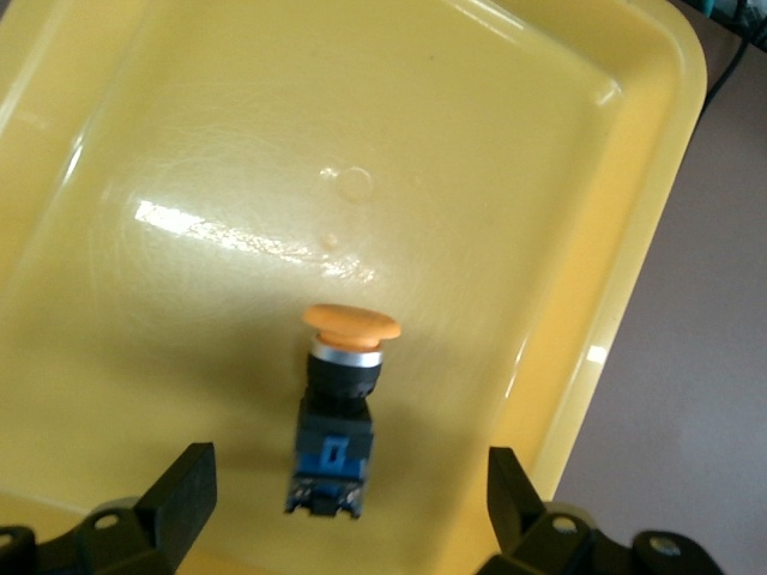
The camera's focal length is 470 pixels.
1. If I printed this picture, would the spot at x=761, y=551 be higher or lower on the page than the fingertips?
Lower
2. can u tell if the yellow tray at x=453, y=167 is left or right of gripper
Right
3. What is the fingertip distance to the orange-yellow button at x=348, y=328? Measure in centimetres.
Approximately 4.7 centimetres
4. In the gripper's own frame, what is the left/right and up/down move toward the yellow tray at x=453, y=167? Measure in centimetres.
4.3 centimetres to the right, then 11.1 centimetres up
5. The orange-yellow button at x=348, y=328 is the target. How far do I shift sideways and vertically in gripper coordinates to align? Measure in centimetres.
0.4 centimetres to the left, then 4.3 centimetres up
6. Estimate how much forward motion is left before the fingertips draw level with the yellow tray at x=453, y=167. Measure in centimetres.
Approximately 7.1 centimetres
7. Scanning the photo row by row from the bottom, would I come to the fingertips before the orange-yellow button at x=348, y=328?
Yes
